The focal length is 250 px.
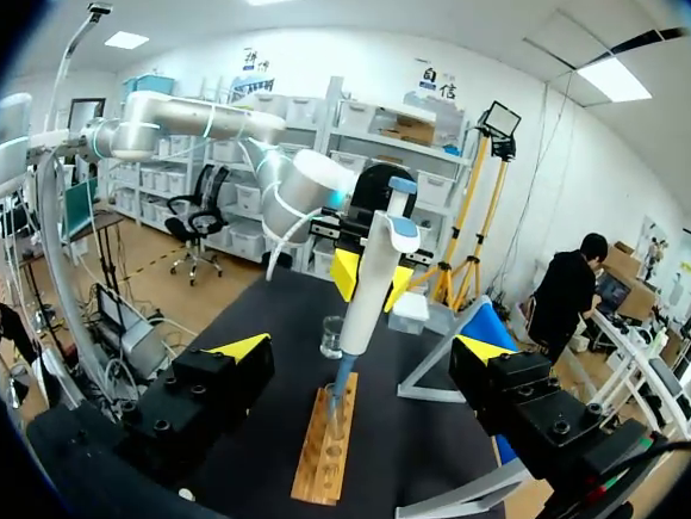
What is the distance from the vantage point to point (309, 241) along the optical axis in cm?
217.7

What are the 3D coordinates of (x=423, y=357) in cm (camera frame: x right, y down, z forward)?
(19.9, 25.7, 59.9)

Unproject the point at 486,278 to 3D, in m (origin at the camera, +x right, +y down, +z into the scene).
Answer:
(1.511, 0.218, 2.398)

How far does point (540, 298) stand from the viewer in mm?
1233

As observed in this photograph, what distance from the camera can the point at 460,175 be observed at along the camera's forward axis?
195.1 cm

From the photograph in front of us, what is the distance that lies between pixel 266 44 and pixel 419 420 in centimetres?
331.1

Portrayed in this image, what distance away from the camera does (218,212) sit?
74.06 inches

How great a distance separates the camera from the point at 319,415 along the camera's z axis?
391 millimetres

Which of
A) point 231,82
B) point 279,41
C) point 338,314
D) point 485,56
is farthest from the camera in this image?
point 231,82

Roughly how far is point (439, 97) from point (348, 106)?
960 millimetres

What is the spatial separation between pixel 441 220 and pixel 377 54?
1.79m

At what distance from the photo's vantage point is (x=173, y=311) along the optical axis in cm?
151.1

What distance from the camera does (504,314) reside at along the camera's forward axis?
2308 millimetres

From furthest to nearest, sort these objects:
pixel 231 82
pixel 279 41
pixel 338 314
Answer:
pixel 231 82, pixel 279 41, pixel 338 314

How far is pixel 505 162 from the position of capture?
160.3 centimetres

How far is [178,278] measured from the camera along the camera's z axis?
187.5cm

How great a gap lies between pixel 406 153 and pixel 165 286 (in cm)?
243.5

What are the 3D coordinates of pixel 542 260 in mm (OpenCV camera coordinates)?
(2066, 35, 2053)

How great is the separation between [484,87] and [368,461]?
2782 millimetres

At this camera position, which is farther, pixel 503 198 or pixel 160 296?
pixel 503 198

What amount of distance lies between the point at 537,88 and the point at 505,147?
114.4 centimetres
